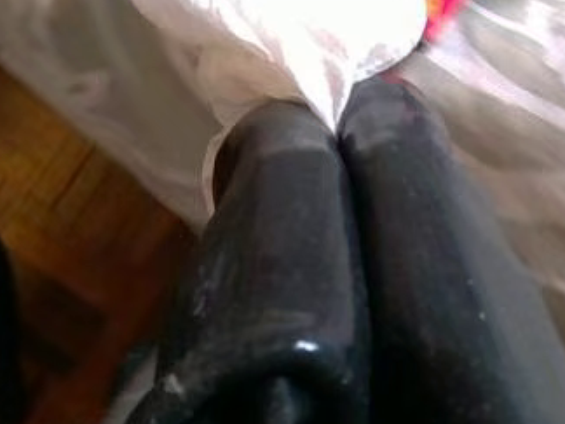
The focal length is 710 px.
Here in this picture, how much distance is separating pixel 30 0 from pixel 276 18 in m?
0.208

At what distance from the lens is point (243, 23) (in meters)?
0.089

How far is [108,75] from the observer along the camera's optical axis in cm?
27.5

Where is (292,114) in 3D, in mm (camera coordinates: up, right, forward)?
(11, 1, 82)

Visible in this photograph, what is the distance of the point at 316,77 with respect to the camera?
0.283 ft

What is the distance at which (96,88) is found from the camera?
11.04 inches

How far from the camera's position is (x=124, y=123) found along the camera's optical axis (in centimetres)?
28.7

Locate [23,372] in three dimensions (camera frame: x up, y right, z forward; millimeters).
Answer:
(-171, -276, 757)

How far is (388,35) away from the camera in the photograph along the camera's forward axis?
9.4cm

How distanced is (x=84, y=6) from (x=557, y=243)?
0.204 m

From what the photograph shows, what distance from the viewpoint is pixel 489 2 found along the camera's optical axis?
0.237m

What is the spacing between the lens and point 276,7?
0.293 ft

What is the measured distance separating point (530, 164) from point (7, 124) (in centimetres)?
60.6

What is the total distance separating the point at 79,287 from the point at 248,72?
0.693 m

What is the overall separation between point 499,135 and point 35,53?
182mm

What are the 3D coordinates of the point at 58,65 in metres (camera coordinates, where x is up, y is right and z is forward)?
(0.058, -0.088, 0.280)

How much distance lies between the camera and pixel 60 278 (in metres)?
0.745
